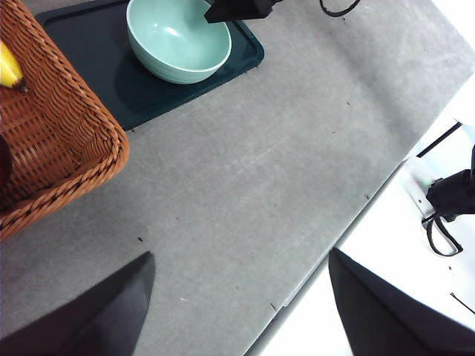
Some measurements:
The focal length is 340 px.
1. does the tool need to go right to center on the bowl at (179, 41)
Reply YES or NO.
NO
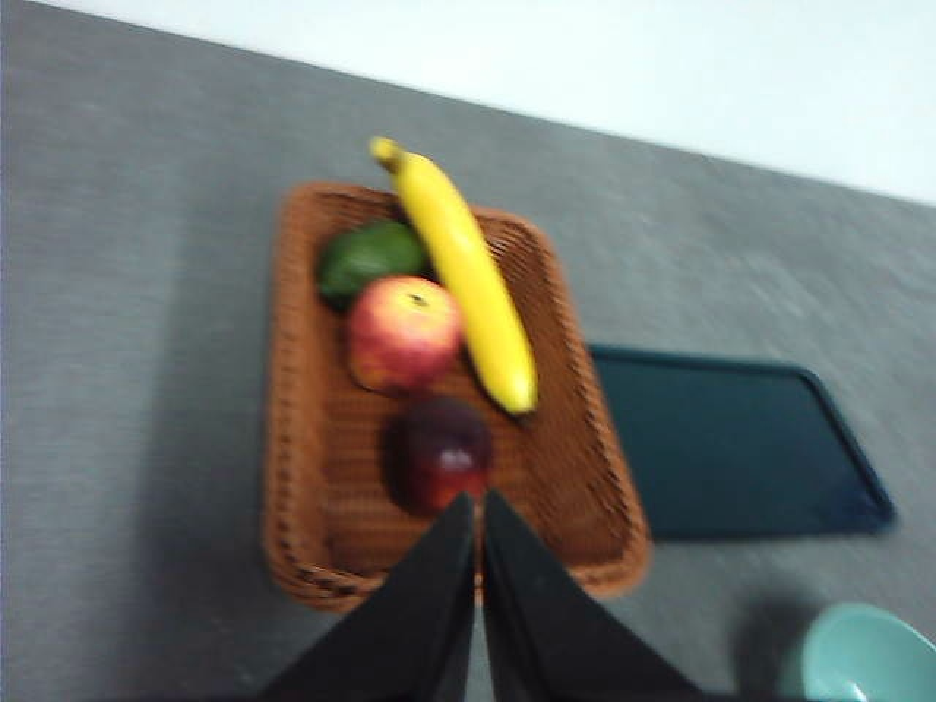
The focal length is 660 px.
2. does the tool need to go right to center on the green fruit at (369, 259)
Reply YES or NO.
NO
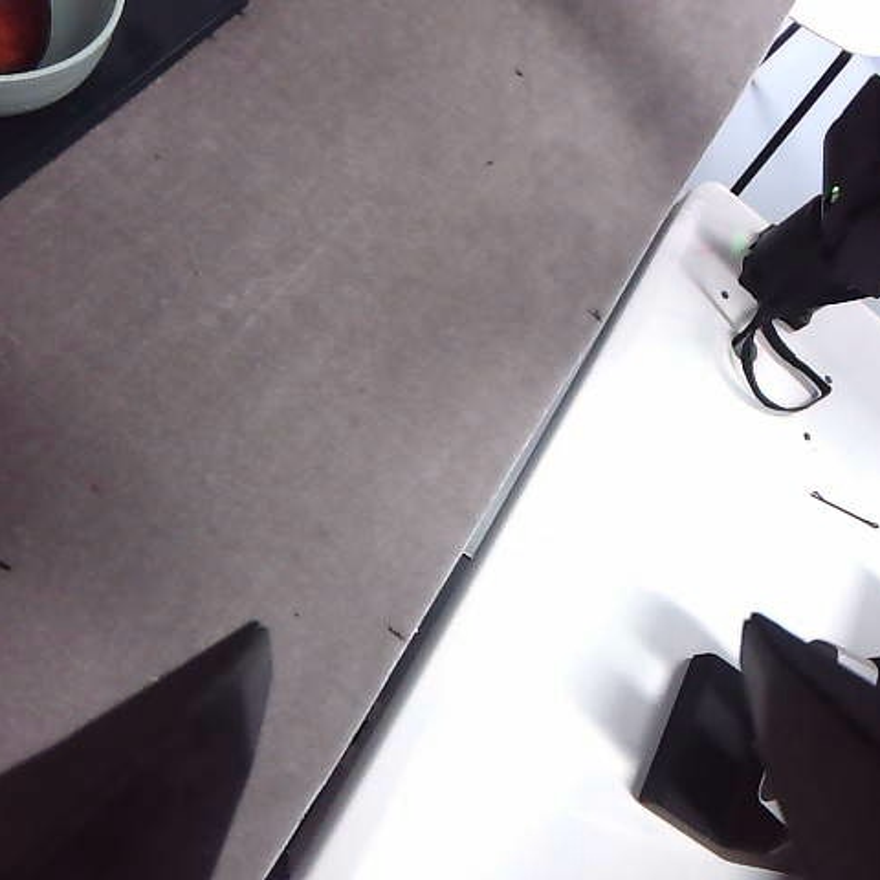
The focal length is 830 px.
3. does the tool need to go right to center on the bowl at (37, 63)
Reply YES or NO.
NO
